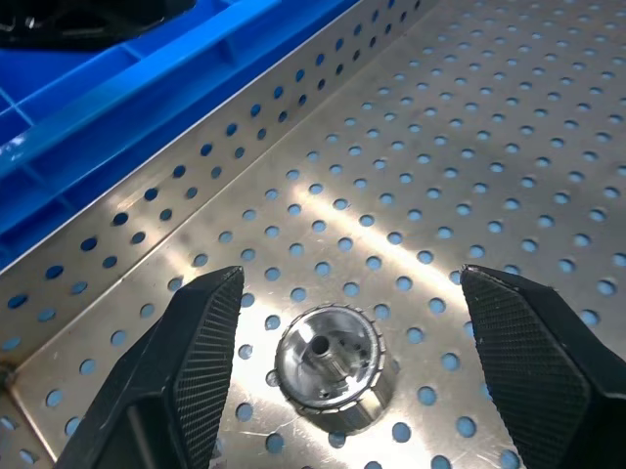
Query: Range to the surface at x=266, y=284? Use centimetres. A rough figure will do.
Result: around 18 centimeters
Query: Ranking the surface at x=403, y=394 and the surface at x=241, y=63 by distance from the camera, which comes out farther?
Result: the surface at x=241, y=63
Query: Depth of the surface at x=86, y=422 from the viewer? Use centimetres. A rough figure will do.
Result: around 6 centimeters
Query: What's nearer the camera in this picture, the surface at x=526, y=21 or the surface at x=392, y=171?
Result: the surface at x=392, y=171
